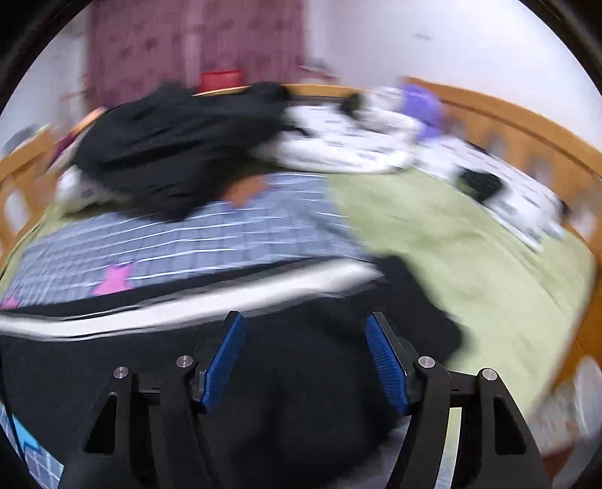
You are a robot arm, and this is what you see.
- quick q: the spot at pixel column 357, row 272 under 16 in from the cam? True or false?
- true
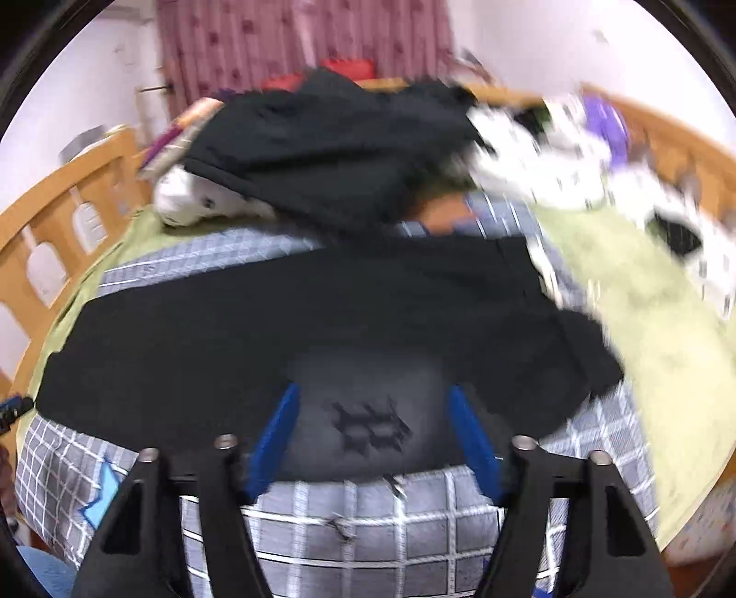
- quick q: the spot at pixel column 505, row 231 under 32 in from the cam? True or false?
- true
